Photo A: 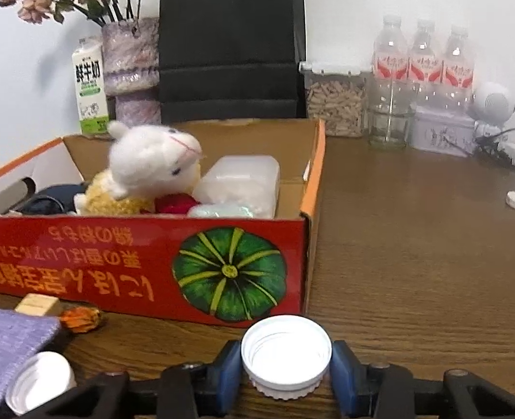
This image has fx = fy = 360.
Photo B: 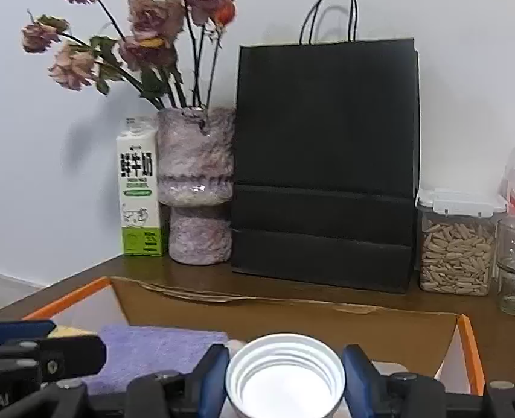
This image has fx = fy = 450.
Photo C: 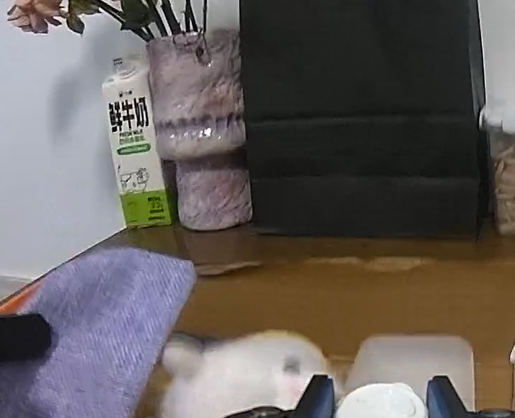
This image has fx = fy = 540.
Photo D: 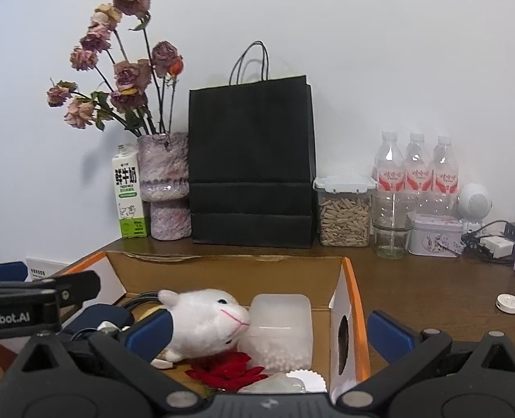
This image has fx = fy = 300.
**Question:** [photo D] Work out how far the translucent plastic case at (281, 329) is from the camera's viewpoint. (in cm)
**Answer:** Roughly 24.4 centimeters from the viewpoint.

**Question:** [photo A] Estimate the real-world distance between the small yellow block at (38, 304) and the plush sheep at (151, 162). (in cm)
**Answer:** 12.3 centimeters or so.

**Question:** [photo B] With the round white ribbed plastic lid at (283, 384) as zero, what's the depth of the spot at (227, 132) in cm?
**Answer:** Close to 52.9 centimeters.

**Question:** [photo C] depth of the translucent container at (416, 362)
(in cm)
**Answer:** Roughly 24.7 centimeters from the viewpoint.

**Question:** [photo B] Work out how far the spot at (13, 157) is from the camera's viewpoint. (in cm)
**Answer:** It's 101.5 centimeters away.

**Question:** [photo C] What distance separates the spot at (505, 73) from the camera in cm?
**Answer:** Roughly 55.1 centimeters from the viewpoint.

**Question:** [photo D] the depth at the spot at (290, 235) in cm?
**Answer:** It's roughly 57.3 centimeters from the lens.

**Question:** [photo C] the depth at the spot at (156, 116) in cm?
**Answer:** The depth is 65.1 centimeters.

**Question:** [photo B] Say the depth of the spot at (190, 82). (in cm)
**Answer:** Roughly 65.3 centimeters from the viewpoint.

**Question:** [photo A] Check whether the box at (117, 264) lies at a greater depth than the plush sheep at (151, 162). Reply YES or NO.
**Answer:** NO

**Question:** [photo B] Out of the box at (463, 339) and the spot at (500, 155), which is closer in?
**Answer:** The box at (463, 339).

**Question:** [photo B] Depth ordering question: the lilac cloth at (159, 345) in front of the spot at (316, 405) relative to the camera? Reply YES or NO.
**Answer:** NO

